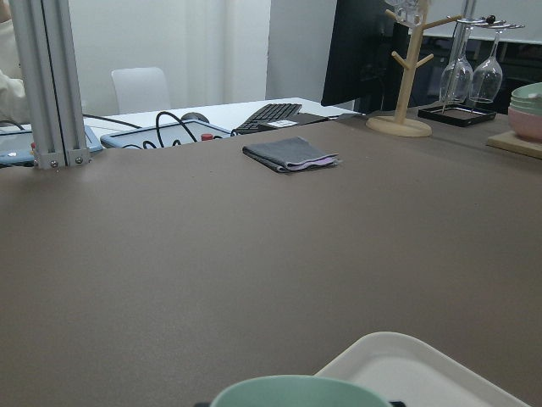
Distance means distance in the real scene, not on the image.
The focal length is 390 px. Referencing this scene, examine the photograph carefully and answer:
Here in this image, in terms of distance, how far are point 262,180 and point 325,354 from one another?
0.33 metres

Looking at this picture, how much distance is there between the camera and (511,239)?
0.46 m

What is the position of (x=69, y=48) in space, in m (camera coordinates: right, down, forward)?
(-0.262, -0.204, 0.509)

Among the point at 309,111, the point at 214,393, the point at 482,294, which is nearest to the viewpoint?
the point at 214,393

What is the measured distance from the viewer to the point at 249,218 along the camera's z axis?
46.0cm

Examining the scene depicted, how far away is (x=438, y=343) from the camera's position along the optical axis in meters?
0.29

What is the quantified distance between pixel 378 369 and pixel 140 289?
19.6cm

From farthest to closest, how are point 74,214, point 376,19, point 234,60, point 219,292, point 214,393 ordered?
point 234,60
point 376,19
point 74,214
point 219,292
point 214,393

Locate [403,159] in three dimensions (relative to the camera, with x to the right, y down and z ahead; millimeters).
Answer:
(238, -83, 709)

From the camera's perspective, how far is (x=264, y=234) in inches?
16.81

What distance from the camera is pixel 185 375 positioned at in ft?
0.83

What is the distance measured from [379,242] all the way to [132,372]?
280 mm

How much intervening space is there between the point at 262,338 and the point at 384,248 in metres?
0.19

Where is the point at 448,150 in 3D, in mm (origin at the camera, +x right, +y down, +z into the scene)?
(352, -110, 783)

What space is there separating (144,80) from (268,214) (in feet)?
6.37

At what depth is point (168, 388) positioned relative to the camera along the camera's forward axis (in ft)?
0.80

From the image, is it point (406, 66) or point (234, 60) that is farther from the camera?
point (234, 60)

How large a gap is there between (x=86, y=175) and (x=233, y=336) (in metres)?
0.37

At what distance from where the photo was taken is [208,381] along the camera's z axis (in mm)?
250

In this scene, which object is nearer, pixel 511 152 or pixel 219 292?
pixel 219 292

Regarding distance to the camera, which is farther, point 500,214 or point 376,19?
point 376,19

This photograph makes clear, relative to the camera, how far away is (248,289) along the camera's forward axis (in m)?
0.34

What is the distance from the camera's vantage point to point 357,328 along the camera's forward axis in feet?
0.99
